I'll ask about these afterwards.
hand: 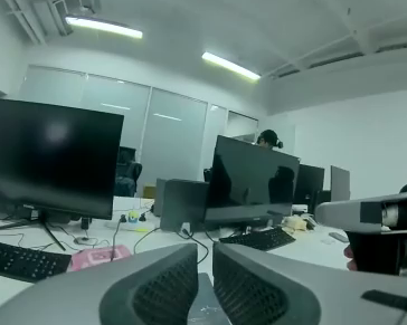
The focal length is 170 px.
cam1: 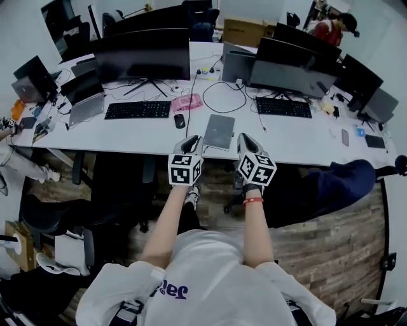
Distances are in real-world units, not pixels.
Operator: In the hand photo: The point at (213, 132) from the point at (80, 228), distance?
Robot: A string stretched from the point at (213, 132) to the point at (80, 228) would measure 3.43 meters.
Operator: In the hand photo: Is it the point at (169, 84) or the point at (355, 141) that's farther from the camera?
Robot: From the camera's viewpoint, the farther of the point at (169, 84) and the point at (355, 141) is the point at (169, 84).
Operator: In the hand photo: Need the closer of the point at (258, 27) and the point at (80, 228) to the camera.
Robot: Of the point at (258, 27) and the point at (80, 228), nearest the camera position is the point at (80, 228).
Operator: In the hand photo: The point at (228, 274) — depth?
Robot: The camera is separated from the point at (228, 274) by 0.09 meters.
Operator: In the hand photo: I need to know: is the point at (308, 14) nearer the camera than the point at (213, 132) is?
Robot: yes
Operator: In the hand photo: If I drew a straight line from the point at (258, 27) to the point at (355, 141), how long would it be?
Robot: Going straight from the point at (258, 27) to the point at (355, 141) covers 2.74 meters.
